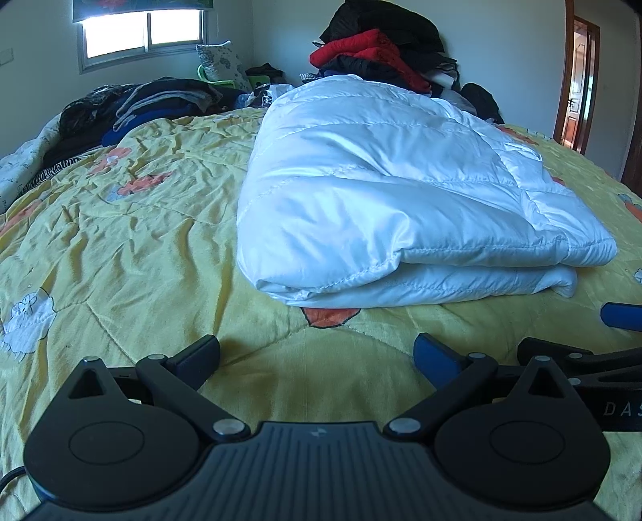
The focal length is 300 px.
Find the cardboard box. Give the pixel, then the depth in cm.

Not in frame.

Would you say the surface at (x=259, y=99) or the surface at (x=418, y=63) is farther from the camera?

The surface at (x=418, y=63).

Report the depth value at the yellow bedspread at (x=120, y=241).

22.6 cm.

